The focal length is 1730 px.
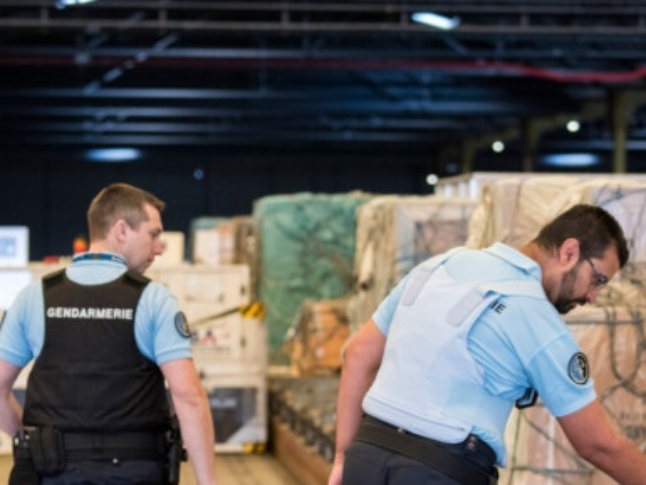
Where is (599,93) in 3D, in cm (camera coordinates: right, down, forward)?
(535, -289, 3357)

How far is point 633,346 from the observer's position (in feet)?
25.0

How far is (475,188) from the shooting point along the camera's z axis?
12.4 metres

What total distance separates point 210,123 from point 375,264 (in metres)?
27.9

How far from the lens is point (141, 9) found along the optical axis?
2438 cm

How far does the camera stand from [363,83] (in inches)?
1308

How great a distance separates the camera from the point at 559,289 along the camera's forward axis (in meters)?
4.29

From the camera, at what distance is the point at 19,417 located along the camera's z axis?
5493 millimetres

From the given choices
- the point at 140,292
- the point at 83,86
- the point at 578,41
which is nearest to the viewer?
the point at 140,292

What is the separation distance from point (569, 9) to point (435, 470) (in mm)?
18681

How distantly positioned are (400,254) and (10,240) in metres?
6.99

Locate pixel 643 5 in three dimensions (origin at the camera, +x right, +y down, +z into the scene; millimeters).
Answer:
(4128, -3047, 22379)

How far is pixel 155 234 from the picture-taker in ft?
17.6

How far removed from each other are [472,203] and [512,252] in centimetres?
738

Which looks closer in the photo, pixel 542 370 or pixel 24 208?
pixel 542 370

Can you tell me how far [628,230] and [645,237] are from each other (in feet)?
0.30

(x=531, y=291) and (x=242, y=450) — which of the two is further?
(x=242, y=450)

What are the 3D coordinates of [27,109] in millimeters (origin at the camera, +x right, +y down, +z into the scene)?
(-6111, -2742, 35882)

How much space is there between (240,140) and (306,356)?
88.6ft

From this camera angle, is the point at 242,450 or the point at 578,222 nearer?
the point at 578,222

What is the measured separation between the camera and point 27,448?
5.05 meters

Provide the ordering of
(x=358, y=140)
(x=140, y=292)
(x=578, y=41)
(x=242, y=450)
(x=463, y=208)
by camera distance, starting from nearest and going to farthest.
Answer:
(x=140, y=292) → (x=463, y=208) → (x=242, y=450) → (x=578, y=41) → (x=358, y=140)

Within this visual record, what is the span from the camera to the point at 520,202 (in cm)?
886
